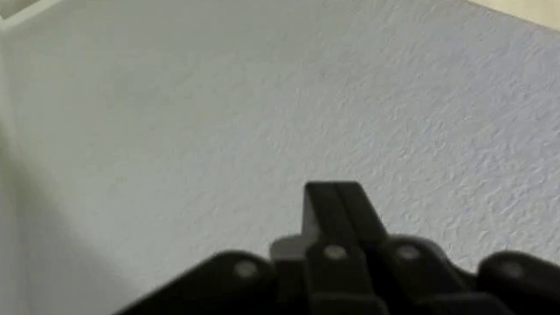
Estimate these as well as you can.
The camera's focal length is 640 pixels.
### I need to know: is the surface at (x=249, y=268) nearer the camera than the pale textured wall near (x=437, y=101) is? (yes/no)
Yes

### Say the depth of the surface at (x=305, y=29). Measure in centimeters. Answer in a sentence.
The surface at (x=305, y=29) sits 55.5 cm from the camera.

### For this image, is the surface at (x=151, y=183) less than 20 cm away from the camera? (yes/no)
No

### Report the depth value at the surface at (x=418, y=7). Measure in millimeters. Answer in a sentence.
Measured from the camera, the surface at (x=418, y=7) is 506 mm away.

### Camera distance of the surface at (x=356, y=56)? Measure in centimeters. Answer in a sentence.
The distance between the lens and the surface at (x=356, y=56) is 48.5 cm.

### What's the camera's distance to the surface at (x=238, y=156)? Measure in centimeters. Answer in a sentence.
The surface at (x=238, y=156) appears at a camera distance of 43.9 cm.

